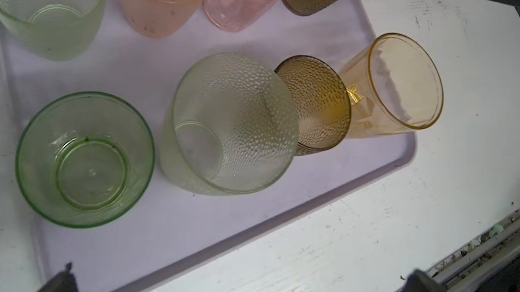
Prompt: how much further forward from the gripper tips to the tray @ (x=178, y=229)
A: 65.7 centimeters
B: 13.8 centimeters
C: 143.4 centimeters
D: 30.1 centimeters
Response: B

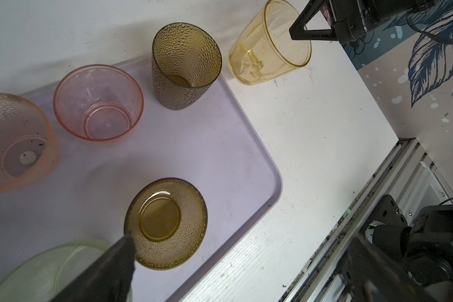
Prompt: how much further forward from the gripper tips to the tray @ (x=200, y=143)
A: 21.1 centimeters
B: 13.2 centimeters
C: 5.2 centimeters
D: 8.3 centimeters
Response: A

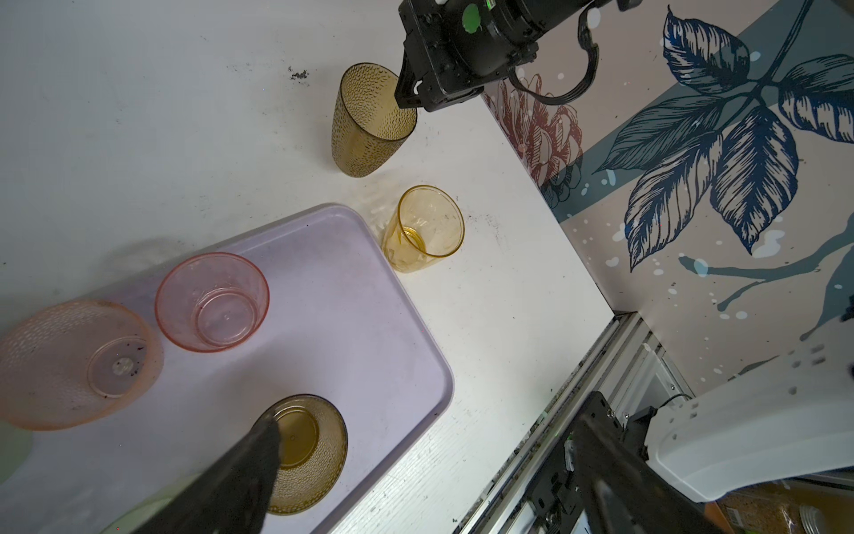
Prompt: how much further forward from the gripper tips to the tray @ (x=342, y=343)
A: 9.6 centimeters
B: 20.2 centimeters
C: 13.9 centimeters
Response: B

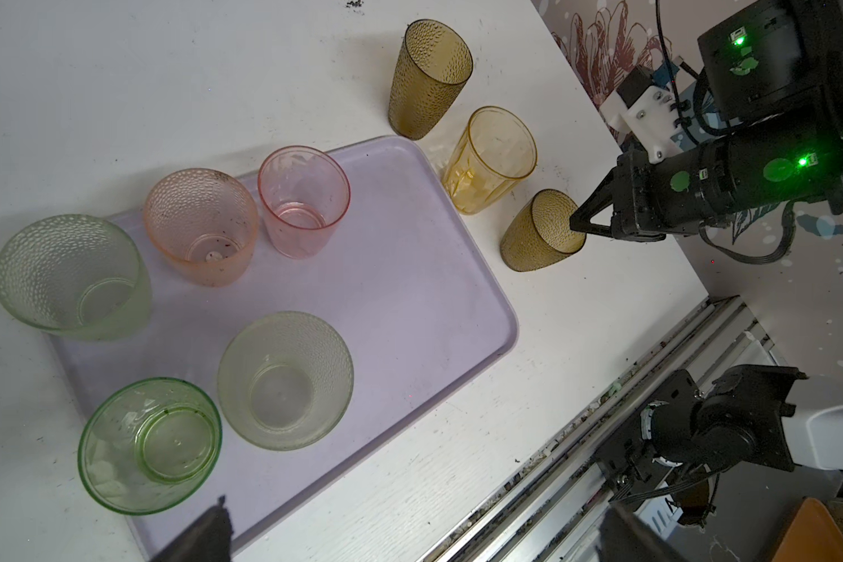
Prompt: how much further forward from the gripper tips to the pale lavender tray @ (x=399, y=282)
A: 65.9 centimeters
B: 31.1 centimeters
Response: B

